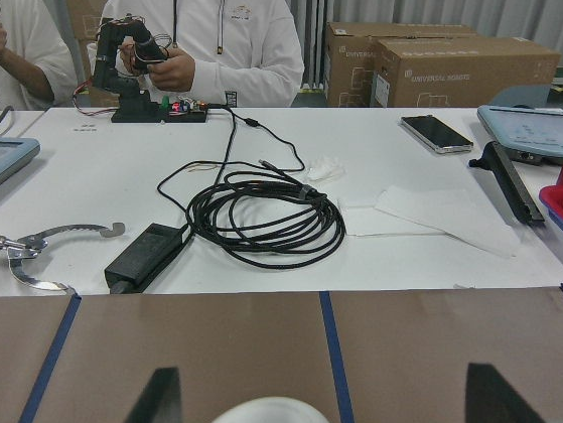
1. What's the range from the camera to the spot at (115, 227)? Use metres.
approx. 0.655 m
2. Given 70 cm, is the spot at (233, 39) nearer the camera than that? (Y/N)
N
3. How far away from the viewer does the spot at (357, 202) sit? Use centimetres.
approx. 73.7 cm
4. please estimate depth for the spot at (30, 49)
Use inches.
approx. 51.4 in
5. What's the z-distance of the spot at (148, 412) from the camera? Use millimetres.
approx. 118 mm
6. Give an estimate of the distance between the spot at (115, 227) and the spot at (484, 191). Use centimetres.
approx. 58.2 cm
